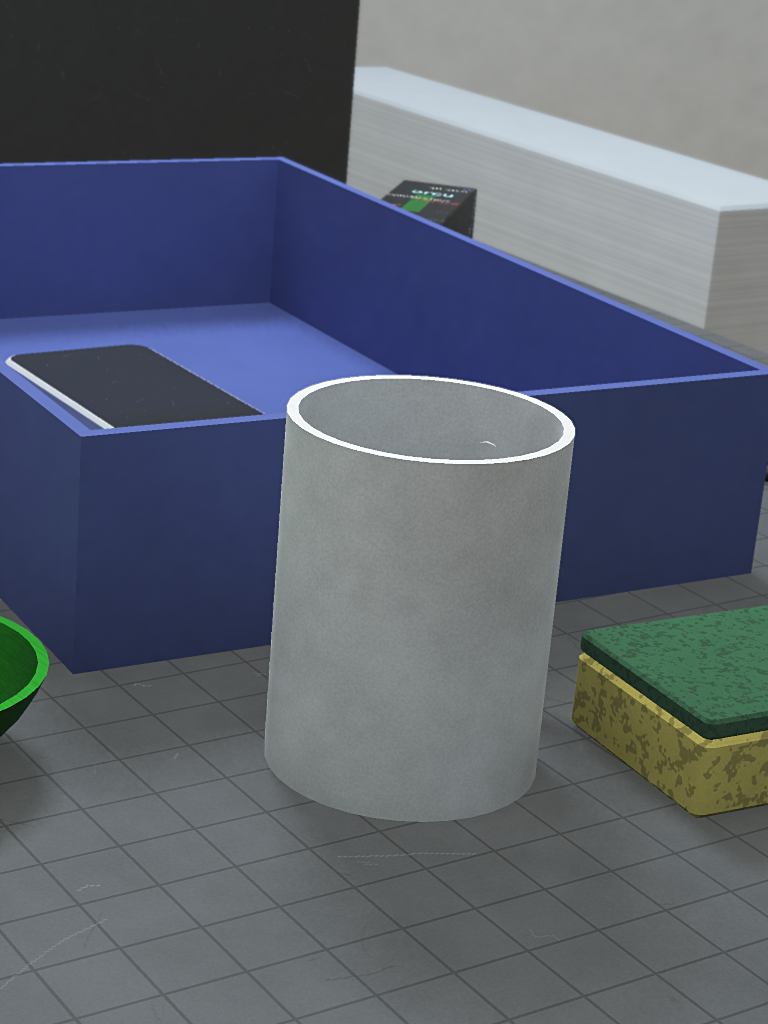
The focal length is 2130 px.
Operator: Estimate how far pixel x=101, y=620 lies from the mug located at x=415, y=594 in the physical scene.
Robot: Around 5.1in.
Operator: Estimate how far pixel x=657, y=381 lies from pixel x=103, y=433 in the physical scene.
Robot: Around 7.9in.
Operator: Estimate how far pixel x=158, y=406 lies from pixel x=662, y=935 in the physical scene.
Robot: Around 15.8in.
Operator: Estimate how far pixel x=489, y=543 lies from pixel x=601, y=721 in the physical scene.
Robot: Around 3.8in.
Operator: What is the distance between the camera and pixel x=101, y=620?
Robot: Around 25.1in.
Operator: Distance of the mug located at x=415, y=594 from the lens?
Robot: Around 21.5in.
Operator: Compute the depth of pixel x=662, y=935 in camera coordinates.
Robot: Around 20.6in.
